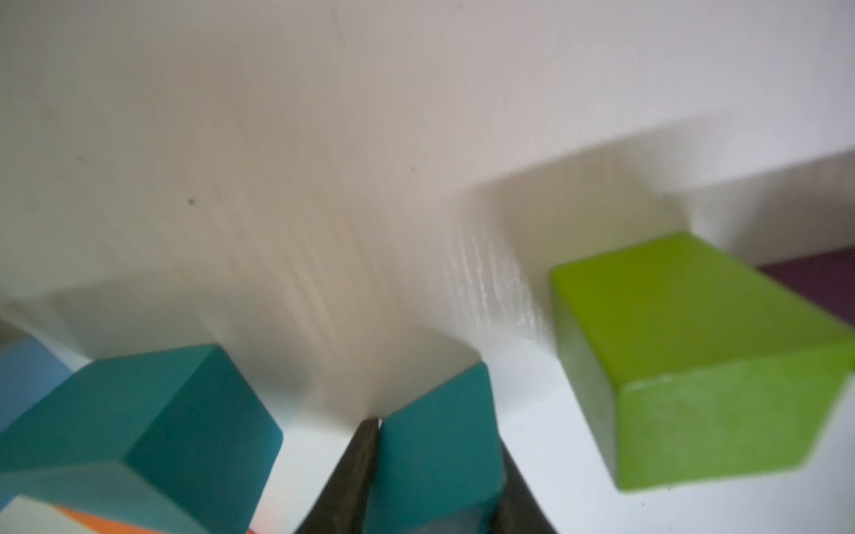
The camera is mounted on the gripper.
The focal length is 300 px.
<question>which direction should the robot hand go, and how much, to face the green cube near (693, 350) straight on
I need it in cm.</question>
<answer>Right: 3.8cm / up: 5.9cm</answer>
<question>What's the spacing between the jaw tips and the small teal block near (435, 453), in cm?</question>
<answer>Approx. 2.5cm</answer>
